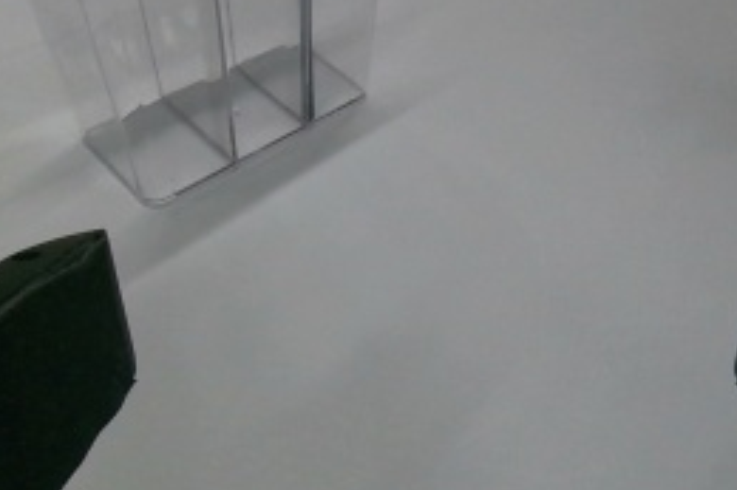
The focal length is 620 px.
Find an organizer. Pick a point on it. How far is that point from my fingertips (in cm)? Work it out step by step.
Where the fingertips would meet: at (427, 284), depth: about 10.8 cm
Organizer: at (211, 58), depth: about 22.5 cm
Ahead = object depth - fingertip depth = 22.5 - 10.8 = 11.7 cm
Right of the fingertips: about -7.4 cm
Down from the fingertips: about -8.8 cm
Distance = sqrt(ahead^2 + right^2 + down^2) = sqrt(11.7^2 + (-7.4)^2 + (-8.8)^2) = 16.4 cm
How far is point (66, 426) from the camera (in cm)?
7.2
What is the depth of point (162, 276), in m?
0.24
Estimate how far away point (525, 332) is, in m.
0.24
